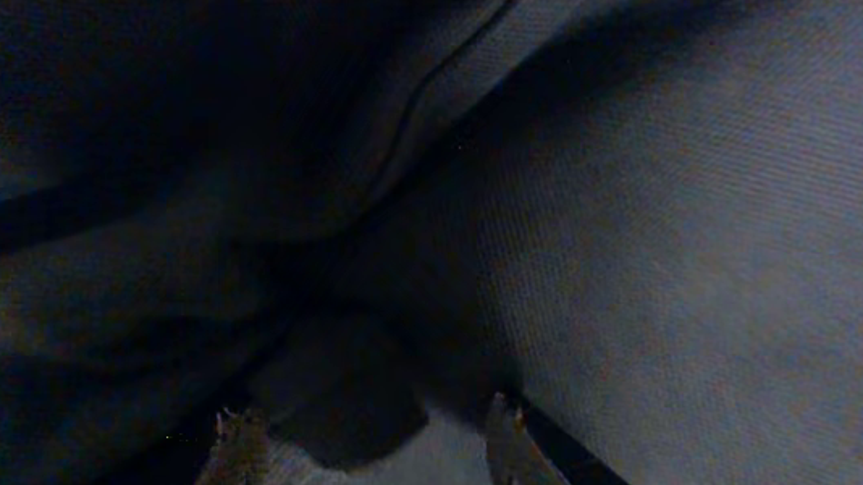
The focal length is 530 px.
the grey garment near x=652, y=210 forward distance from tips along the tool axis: 0.8 cm
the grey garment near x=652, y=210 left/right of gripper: Right
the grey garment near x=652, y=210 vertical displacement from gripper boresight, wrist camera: 3.8 cm up
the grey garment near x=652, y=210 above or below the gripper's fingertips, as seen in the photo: Above
